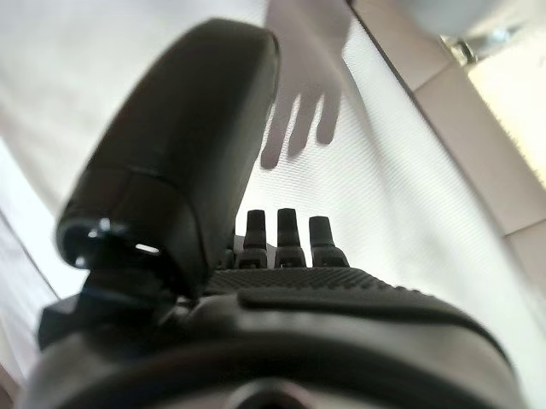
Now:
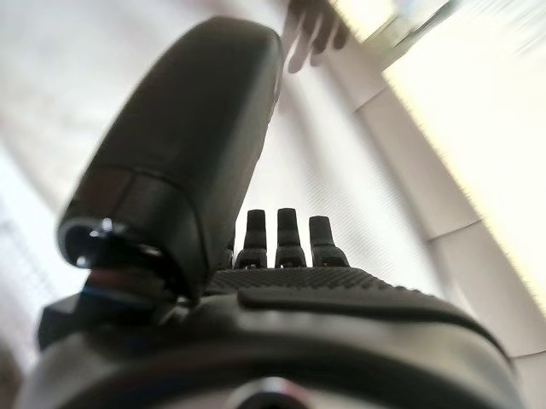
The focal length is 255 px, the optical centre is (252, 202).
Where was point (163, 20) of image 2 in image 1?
out of view
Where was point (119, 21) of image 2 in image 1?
out of view
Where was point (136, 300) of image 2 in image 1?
on the gripper
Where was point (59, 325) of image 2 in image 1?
on the gripper
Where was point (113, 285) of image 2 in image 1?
on the gripper
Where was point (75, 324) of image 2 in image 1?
on the gripper
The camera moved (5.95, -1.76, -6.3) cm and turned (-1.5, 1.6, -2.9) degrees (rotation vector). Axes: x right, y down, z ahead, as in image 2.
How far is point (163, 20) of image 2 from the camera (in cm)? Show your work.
Match in image 1: out of view, so can't triangulate
Estimated depth ≈ 33.4 cm
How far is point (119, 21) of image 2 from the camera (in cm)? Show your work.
Match in image 1: out of view, so can't triangulate
Estimated depth ≈ 33.3 cm
